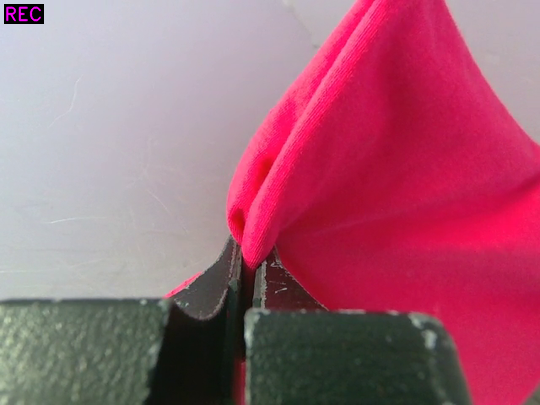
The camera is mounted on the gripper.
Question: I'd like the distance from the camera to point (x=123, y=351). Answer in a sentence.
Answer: Seen from the camera, point (x=123, y=351) lies at a depth of 3.1 centimetres.

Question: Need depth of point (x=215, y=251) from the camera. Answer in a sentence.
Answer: From where the picture was taken, point (x=215, y=251) is about 37.6 centimetres away.

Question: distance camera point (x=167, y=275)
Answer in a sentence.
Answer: The camera sees point (x=167, y=275) at a depth of 35.6 centimetres.

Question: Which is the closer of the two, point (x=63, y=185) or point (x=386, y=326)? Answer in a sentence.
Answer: Checking point (x=63, y=185) against point (x=386, y=326), the one with less depth is point (x=386, y=326).

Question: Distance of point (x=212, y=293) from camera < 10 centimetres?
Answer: Yes.

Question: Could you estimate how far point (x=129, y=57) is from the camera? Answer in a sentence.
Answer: The camera sees point (x=129, y=57) at a depth of 26.5 centimetres.

